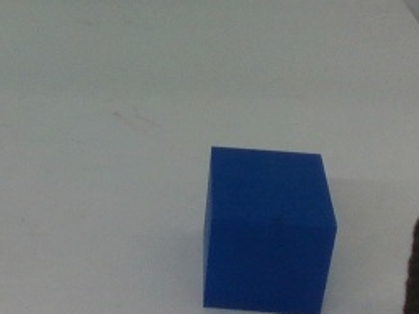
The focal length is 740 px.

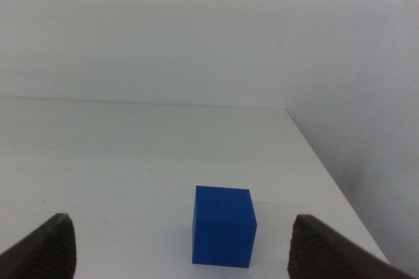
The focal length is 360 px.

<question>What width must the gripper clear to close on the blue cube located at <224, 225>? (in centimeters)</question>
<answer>5.0 cm.</answer>
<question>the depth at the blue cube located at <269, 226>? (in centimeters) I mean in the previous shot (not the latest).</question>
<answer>28.7 cm.</answer>
